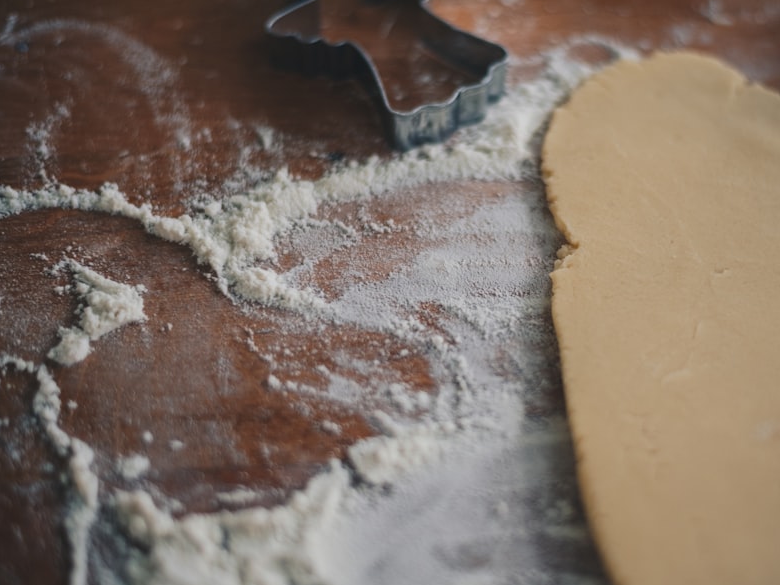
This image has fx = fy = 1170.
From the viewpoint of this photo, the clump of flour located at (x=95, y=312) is 31.8 centimeters away.
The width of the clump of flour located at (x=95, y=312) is 2.4 centimeters.
